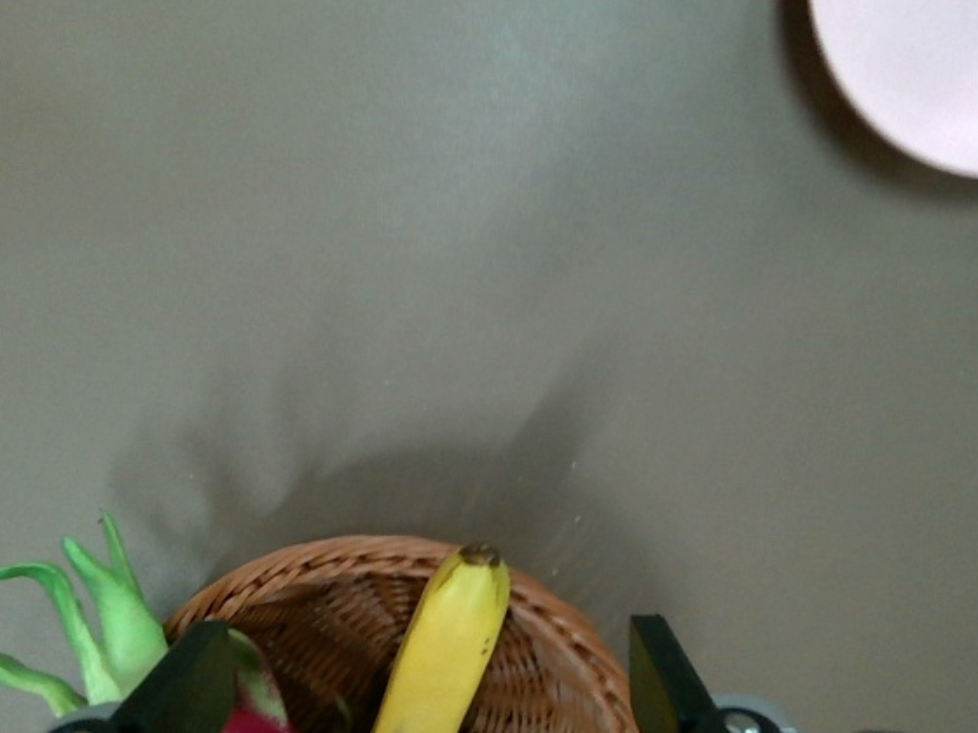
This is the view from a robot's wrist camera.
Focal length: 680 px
Q: Cropping away the half of the image with the part of the basket at (x=325, y=606), which half would be kept, right or left?
A: Right
Q: With 12 o'clock as straight ahead, which is closer to the direction of the basket at (x=325, y=606) for a viewer at the camera looking where it looks: 9 o'clock or 3 o'clock?
A: 9 o'clock
